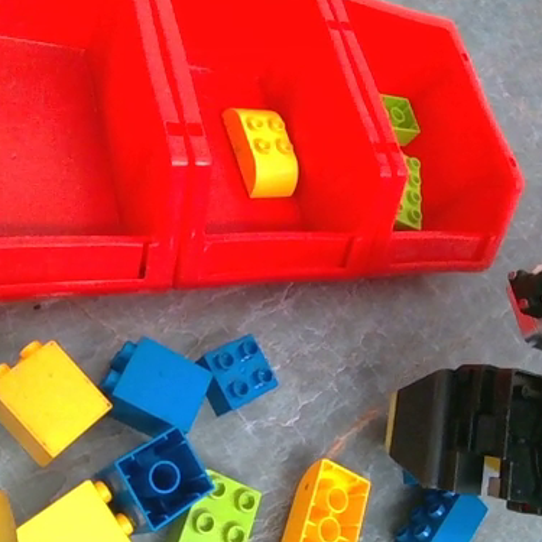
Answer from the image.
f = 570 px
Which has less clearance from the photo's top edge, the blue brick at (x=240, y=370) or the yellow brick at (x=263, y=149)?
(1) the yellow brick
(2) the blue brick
(1)
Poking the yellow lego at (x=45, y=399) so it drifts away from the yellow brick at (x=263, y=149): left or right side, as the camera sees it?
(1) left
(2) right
(2)
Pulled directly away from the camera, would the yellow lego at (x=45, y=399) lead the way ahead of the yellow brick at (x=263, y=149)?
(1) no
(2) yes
(1)
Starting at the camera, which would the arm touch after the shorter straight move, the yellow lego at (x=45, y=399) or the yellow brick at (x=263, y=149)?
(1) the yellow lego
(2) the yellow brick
(1)
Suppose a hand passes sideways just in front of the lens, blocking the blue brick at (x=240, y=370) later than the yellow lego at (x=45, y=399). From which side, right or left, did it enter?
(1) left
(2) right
(1)
